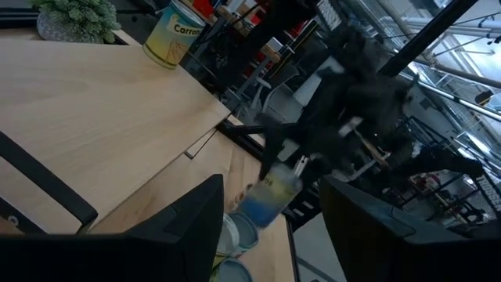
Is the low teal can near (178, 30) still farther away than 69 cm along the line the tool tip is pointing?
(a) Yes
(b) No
b
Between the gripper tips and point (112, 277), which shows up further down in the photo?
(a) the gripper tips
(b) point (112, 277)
b
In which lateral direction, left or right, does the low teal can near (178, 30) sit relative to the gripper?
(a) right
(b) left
b
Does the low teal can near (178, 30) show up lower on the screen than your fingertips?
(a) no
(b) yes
a
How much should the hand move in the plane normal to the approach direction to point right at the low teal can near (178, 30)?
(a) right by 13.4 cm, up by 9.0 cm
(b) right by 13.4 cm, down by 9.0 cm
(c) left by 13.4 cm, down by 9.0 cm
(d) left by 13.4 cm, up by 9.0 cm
d
